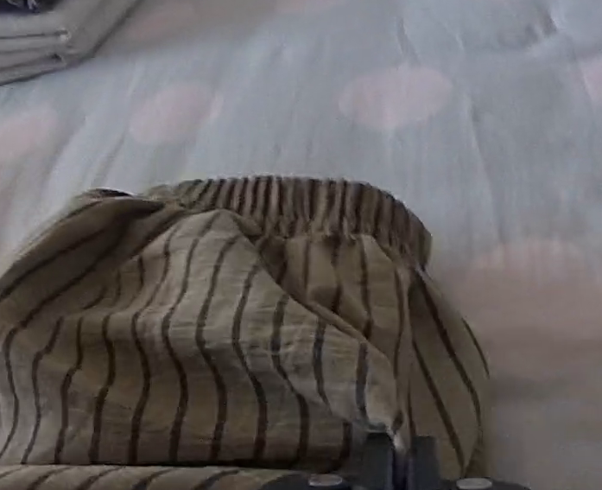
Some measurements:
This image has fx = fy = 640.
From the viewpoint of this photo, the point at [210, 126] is 16.3 inches away.
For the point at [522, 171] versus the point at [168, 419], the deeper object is the point at [522, 171].
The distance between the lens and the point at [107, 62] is 21.1 inches.
